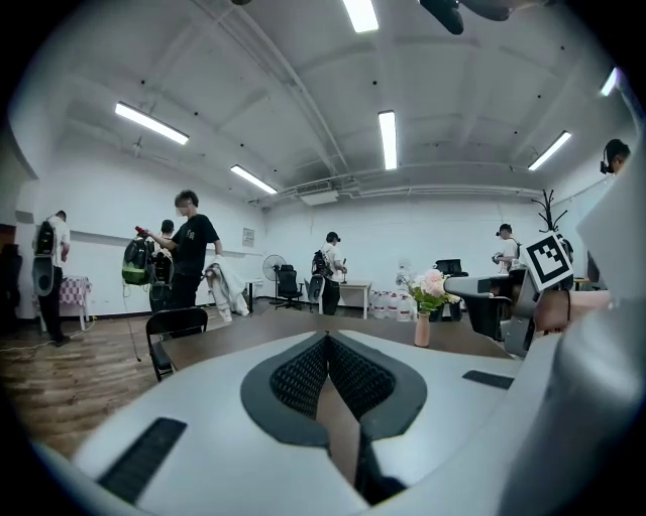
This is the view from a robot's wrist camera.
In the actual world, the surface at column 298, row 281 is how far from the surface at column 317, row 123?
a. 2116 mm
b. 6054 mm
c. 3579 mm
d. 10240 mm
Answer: c
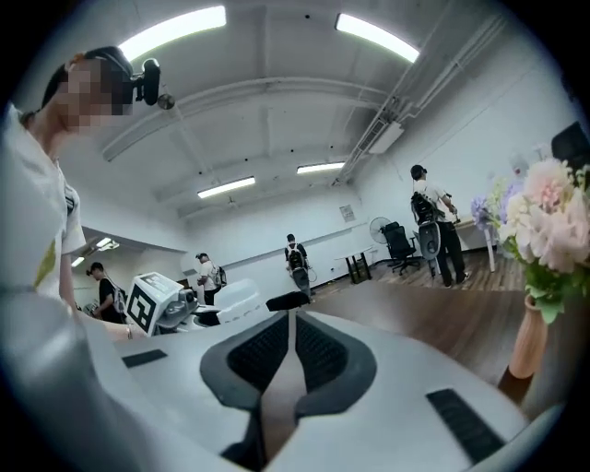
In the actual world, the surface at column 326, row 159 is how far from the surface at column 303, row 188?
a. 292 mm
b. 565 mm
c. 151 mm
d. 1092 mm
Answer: d
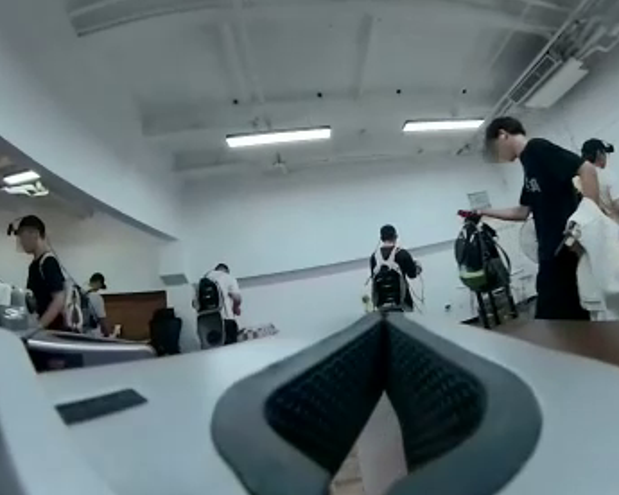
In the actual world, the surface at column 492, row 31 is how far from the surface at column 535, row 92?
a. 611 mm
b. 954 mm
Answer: b
